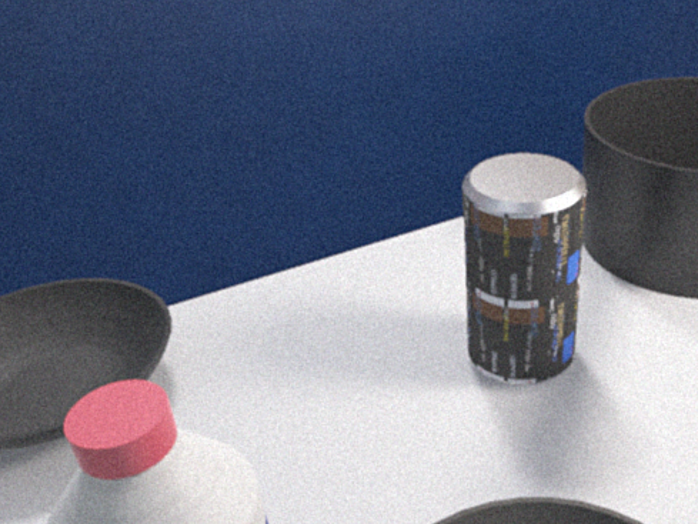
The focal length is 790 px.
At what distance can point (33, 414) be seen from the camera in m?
0.478

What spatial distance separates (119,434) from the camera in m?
0.242

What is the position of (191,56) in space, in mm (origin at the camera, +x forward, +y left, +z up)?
(855, 160, 213)

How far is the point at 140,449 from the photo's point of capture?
242 mm

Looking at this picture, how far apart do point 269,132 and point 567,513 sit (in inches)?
26.41

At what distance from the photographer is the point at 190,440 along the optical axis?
268 mm

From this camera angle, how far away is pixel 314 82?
3.014 feet

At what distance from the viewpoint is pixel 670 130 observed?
60.8 cm

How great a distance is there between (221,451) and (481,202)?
19.0 centimetres

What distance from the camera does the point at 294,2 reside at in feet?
2.849

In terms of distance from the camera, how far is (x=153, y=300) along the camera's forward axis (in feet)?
1.683

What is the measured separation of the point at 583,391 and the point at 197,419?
22.2cm

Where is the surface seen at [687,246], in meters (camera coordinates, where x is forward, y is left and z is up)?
(0.484, -0.218, 0.011)
